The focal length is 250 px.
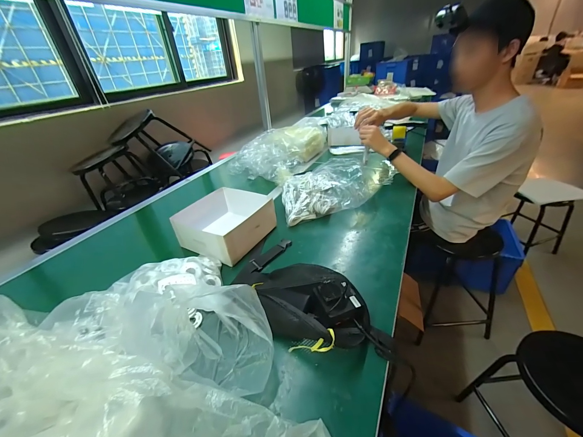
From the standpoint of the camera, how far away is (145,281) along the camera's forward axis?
0.537 meters

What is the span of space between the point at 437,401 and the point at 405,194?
3.081 ft

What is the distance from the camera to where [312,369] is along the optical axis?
15.81 inches

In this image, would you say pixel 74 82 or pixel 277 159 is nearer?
pixel 277 159

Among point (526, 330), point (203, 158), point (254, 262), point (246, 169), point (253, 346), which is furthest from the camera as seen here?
point (203, 158)

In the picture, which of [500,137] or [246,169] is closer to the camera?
[500,137]

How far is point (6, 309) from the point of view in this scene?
0.334m

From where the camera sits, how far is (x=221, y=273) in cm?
60.7

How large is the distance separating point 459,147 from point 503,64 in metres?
0.307

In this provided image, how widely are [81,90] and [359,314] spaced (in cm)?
211.6

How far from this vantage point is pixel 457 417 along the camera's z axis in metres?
1.030

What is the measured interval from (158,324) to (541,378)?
1.047 m

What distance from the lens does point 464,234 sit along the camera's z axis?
1.064 m

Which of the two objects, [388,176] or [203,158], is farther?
[203,158]

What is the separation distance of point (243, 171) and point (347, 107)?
4.325 ft

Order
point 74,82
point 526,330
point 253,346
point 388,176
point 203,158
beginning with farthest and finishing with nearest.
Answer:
point 203,158 → point 74,82 → point 526,330 → point 388,176 → point 253,346

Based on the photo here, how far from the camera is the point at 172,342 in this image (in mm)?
357

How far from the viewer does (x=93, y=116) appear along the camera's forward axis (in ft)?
5.441

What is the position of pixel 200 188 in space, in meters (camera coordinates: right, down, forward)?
(-0.438, -0.146, 1.199)

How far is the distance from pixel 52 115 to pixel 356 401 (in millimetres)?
1997

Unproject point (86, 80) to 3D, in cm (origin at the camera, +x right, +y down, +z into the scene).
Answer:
(-128.9, -87.0, 157.6)

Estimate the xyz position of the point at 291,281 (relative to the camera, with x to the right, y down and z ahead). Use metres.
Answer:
(0.000, 0.126, 0.503)

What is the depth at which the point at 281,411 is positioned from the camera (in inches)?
13.82
